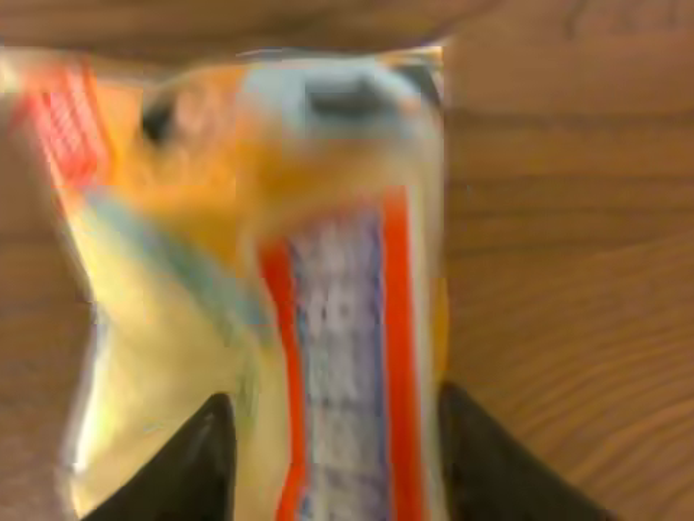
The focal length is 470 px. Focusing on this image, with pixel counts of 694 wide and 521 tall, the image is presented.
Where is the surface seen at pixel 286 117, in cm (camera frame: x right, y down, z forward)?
(-2.1, -4.9, 16.2)

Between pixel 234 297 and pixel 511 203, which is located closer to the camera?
pixel 234 297

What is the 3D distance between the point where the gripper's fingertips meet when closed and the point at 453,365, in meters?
0.094

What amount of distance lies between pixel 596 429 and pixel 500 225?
0.294 ft

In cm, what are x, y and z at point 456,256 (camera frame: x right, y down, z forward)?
(4.2, -0.1, 18.6)

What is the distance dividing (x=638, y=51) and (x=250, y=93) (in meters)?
0.197

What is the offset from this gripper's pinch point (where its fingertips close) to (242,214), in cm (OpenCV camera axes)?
(-2.9, -4.9, 5.6)

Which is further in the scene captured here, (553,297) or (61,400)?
(553,297)

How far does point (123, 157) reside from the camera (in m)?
0.148

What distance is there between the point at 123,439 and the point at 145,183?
0.079 metres

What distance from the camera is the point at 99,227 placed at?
0.146m

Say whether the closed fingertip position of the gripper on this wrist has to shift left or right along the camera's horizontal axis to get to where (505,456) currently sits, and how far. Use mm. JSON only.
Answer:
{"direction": "right", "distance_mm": 27}

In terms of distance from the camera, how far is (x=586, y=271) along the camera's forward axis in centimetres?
20.3

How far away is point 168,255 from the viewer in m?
0.147

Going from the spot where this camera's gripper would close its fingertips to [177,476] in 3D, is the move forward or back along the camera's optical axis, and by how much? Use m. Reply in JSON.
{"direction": "back", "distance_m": 0.031}

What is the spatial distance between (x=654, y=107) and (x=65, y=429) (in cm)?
28.1

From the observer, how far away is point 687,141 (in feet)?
0.767

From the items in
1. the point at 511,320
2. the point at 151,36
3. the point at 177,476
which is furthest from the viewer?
the point at 511,320

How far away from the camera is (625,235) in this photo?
21.2 centimetres

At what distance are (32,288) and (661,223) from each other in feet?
0.838

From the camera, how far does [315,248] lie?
0.501 feet

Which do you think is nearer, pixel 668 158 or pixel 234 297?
pixel 234 297

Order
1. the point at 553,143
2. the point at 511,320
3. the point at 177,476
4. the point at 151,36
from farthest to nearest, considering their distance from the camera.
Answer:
the point at 553,143
the point at 511,320
the point at 151,36
the point at 177,476

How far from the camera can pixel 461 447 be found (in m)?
0.079

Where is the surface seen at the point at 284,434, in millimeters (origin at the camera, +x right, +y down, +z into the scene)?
(-20, 54, 145)

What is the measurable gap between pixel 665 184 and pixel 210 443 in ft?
0.774

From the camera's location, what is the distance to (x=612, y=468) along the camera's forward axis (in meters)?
0.190
